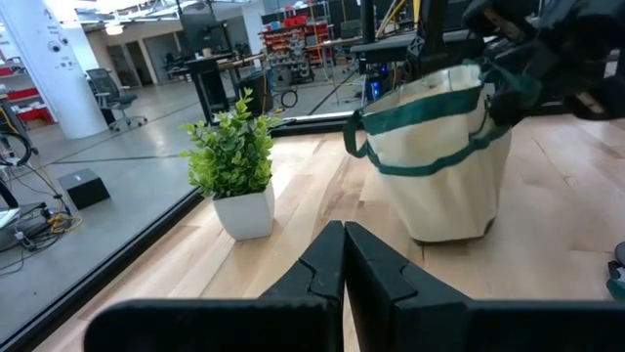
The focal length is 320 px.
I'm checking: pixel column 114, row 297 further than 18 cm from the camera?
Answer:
Yes
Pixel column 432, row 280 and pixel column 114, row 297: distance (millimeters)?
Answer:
383
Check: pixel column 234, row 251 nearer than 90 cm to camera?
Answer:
Yes
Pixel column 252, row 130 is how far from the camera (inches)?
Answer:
13.9
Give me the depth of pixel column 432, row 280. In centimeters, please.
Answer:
6.6
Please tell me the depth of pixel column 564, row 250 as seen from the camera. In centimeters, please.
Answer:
27.1
